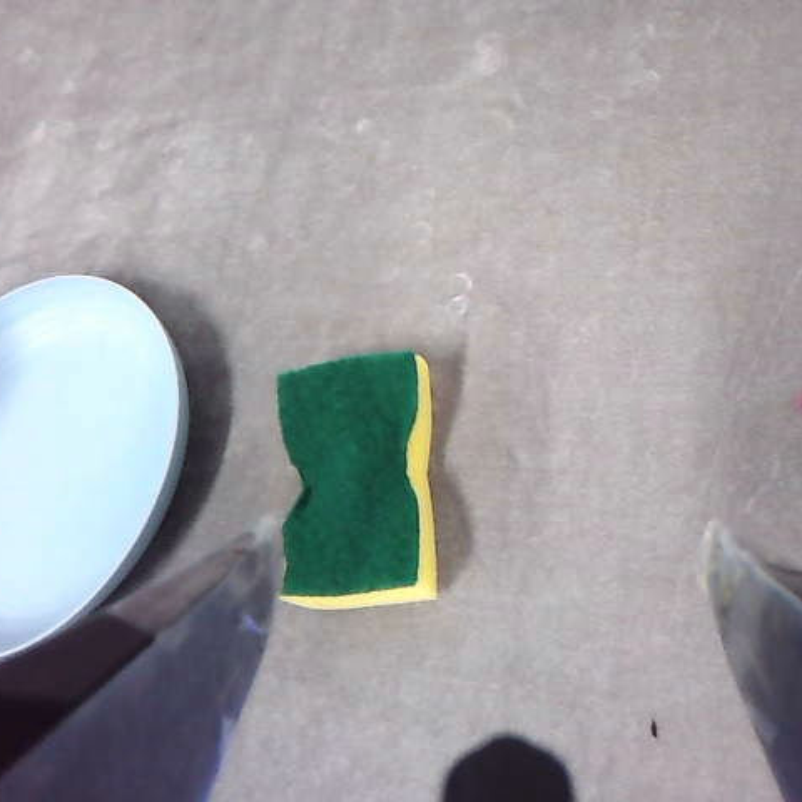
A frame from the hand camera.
| forward reach from the jaw tips to the sponge | 6.2 inches |
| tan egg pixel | Tan egg not found |
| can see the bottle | No |
